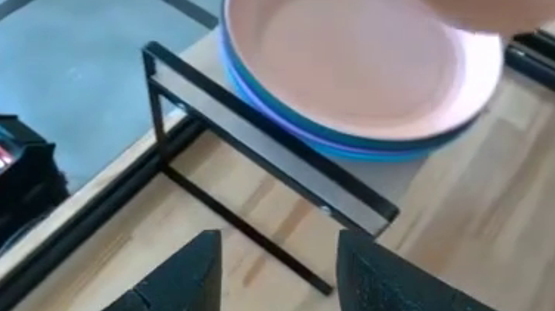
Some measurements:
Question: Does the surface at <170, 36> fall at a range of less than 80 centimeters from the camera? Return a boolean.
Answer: false

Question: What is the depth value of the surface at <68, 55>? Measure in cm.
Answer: Approximately 168.5 centimeters.

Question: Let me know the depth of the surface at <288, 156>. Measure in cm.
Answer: It's about 31.7 centimeters away.

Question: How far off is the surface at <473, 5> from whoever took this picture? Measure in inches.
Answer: Its depth is about 10.9 inches.

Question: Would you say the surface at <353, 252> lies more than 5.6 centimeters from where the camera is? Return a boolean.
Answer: true

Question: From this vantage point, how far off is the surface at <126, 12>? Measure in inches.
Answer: It's roughly 72.9 inches from the lens.

